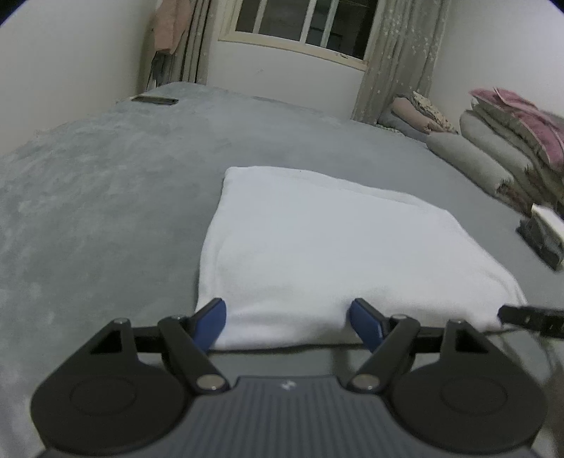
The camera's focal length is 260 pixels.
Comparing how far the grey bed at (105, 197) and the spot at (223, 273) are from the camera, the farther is the grey bed at (105, 197).
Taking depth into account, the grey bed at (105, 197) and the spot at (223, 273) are 17.9 cm apart.
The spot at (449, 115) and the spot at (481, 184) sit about 153.0 cm from each other.
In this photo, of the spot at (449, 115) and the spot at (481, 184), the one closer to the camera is the spot at (481, 184).
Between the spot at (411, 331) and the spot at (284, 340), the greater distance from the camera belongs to the spot at (284, 340).
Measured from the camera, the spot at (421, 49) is 178.8 cm away.
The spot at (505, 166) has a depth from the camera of 77.9 cm.
